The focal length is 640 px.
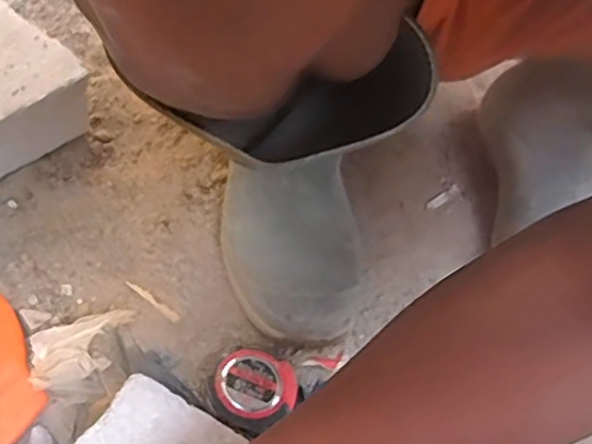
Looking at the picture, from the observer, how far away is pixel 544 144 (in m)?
0.547

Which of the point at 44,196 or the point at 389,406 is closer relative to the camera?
the point at 389,406

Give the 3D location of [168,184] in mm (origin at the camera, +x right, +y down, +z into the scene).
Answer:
(-115, -34, 566)

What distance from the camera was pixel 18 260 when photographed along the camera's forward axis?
0.513 metres

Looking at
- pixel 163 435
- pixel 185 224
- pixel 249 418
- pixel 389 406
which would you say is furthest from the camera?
pixel 185 224

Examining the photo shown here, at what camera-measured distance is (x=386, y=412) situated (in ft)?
0.996

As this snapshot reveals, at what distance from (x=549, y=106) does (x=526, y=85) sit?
2.3 centimetres

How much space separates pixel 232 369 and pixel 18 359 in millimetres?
162

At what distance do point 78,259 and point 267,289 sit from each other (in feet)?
0.536

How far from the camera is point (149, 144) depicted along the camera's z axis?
0.584 metres

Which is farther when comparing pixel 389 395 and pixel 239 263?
pixel 239 263

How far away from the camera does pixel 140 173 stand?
0.570 m

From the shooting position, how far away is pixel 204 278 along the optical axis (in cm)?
52.5

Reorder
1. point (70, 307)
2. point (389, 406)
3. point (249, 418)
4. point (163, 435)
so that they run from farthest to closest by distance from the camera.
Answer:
point (70, 307) > point (249, 418) > point (163, 435) > point (389, 406)

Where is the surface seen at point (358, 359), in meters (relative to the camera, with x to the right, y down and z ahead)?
(0.030, 0.069, 0.335)

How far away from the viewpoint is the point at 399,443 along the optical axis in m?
0.297

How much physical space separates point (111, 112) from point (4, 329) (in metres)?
0.231

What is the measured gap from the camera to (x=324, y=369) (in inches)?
19.93

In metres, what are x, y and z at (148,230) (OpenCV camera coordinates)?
(-0.127, 0.007, 0.541)

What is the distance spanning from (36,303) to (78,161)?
0.489 ft

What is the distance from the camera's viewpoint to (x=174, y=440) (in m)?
0.396

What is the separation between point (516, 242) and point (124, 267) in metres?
0.316

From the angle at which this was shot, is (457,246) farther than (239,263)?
Yes
